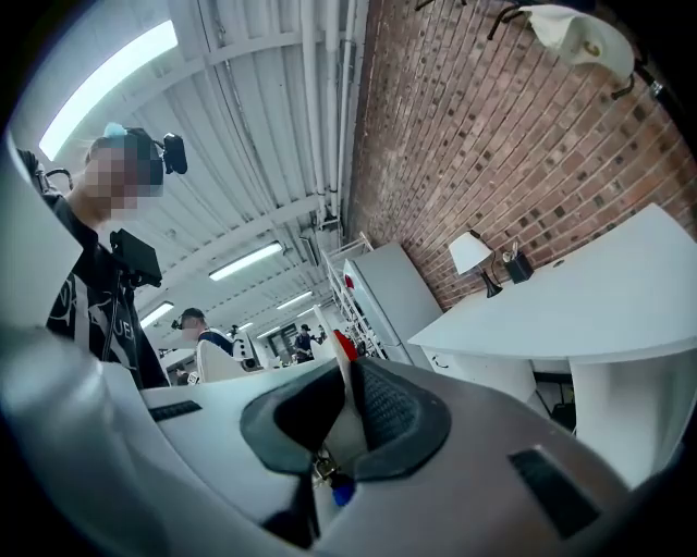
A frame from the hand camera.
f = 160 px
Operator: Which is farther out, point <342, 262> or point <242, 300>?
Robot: Point <242, 300> is more distant.
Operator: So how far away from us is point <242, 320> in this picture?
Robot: 4.68m.
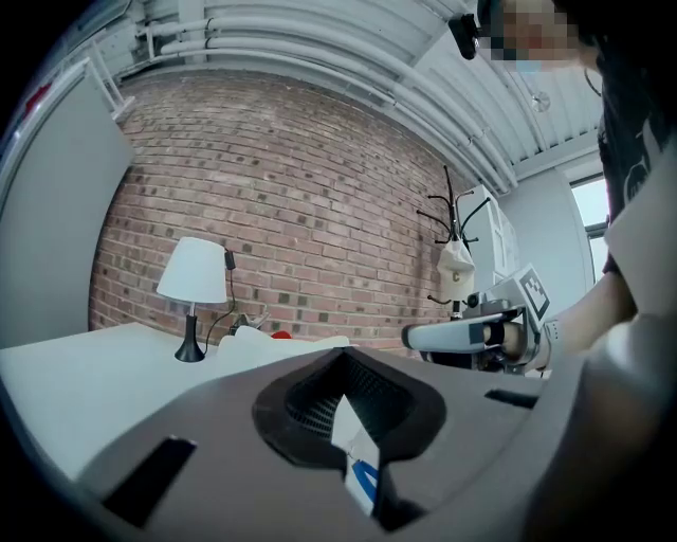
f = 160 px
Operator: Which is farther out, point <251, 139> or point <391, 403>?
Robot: Point <251, 139> is more distant.
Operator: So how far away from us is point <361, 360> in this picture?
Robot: 0.09m.
